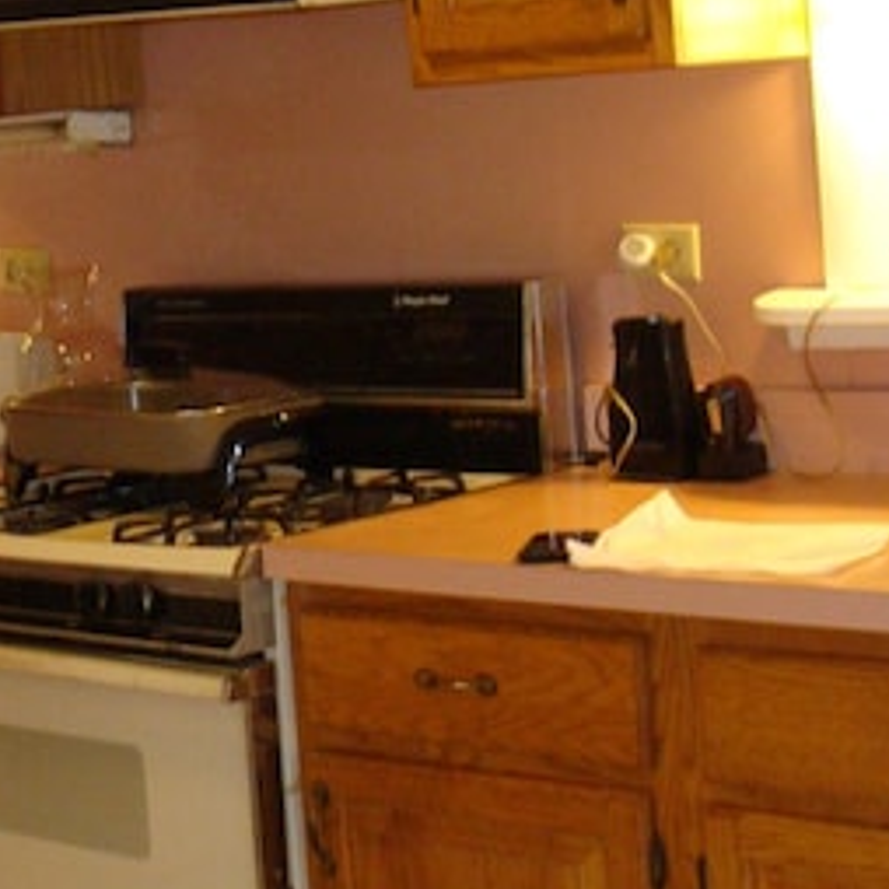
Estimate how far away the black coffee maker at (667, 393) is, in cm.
325.8
